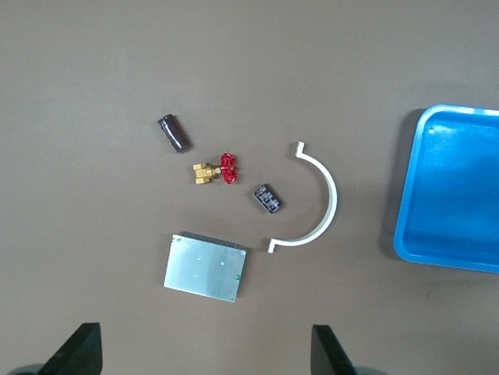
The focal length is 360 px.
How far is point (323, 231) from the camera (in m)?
0.62
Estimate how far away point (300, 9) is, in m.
0.58
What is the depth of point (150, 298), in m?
0.68
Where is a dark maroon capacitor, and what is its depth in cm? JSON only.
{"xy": [171, 127], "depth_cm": 59.6}
